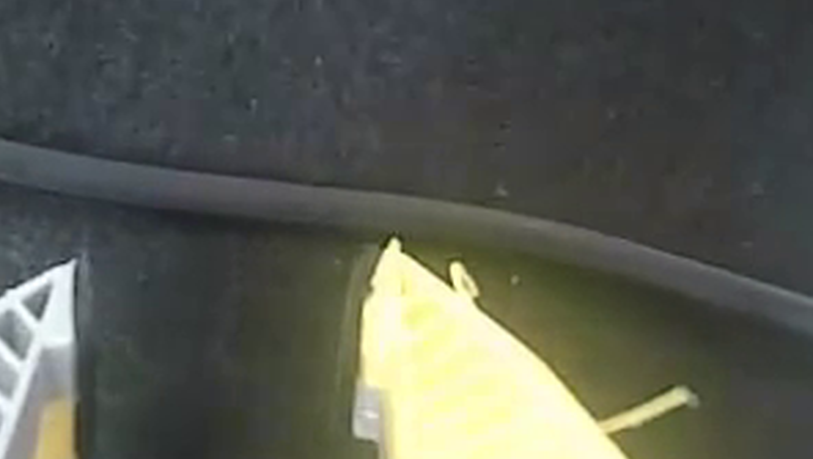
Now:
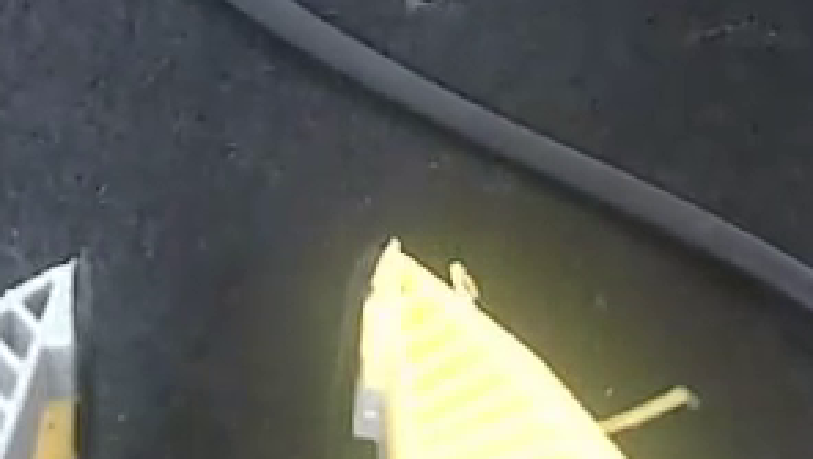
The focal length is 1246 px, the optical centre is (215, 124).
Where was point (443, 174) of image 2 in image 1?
[330, 71]
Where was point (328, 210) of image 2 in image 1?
[211, 117]
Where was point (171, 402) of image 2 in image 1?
hidden
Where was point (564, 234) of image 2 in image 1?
[459, 123]
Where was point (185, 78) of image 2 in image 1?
out of view
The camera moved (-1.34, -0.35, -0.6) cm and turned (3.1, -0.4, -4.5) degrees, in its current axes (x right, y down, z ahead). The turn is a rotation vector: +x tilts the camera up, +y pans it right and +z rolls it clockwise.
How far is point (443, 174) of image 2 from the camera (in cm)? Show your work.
Same point in image 1: (330, 71)
Lens distortion: small
Corrected for the turn = (330, 71) rotated by (-3.1, 0.4, 4.5) degrees = (340, 148)
Shift in x = 340 - 443 = -103 px
Pixels from centre = 340 - 215 = 125 px
Depth = (focal length * move right - pixels from centre * move ahead) / shift = (1246 * (-1.34) - 125 * (-0.6)) / (-103) = (-1669.64 - (-75)) / (-103) = -1594.64 / (-103) = 15.5 cm
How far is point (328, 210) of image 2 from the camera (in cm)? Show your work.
Same point in image 1: (211, 117)
Lens distortion: small
Corrected for the turn = (211, 117) rotated by (-3.1, 0.4, 4.5) degrees = (218, 184)
Shift in x = 218 - 328 = -110 px
Pixels from centre = 218 - 215 = 3 px
Depth = (focal length * move right - pixels from centre * move ahead) / shift = (1246 * (-1.34) - 3 * (-0.6)) / (-110) = (-1669.64 - (-1.8)) / (-110) = -1667.84 / (-110) = 15.2 cm
